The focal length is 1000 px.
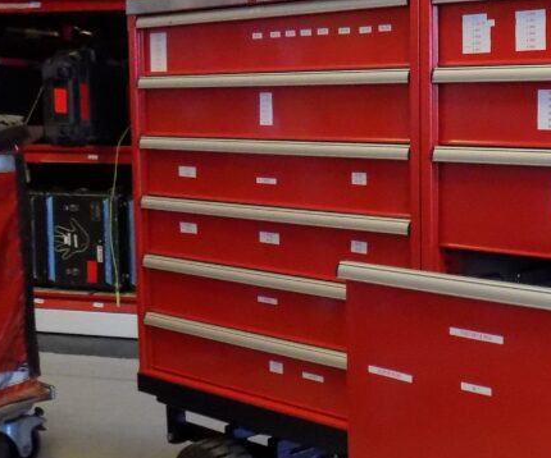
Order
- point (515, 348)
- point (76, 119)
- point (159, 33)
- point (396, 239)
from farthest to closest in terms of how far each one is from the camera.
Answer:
point (76, 119) > point (159, 33) > point (396, 239) > point (515, 348)

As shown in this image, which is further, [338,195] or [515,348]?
[338,195]

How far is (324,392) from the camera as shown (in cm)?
245

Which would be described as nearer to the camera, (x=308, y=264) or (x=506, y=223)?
(x=506, y=223)

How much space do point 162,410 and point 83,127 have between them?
1.73 m

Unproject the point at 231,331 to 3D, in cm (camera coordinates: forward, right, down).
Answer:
(268, -11, 27)

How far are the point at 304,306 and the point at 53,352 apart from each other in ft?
9.77

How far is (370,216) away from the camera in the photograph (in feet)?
7.51

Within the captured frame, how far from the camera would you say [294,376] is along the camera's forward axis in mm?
2536

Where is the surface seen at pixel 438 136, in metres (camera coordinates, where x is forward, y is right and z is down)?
(2.12, 0.35, -0.20)

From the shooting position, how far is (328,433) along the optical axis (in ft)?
7.95

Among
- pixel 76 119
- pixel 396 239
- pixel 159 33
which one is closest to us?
pixel 396 239

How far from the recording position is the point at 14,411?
3.39m

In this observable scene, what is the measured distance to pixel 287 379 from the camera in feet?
8.39

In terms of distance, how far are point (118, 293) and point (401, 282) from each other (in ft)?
11.0

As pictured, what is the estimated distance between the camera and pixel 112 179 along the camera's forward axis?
6.02 meters

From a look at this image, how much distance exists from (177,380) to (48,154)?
265cm

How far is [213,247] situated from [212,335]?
0.24 meters

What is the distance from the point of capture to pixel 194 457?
276 centimetres

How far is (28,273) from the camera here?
351 centimetres

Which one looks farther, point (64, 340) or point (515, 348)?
point (64, 340)

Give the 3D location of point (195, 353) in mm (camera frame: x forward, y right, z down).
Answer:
(2854, -218, 349)

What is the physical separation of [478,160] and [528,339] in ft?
1.47
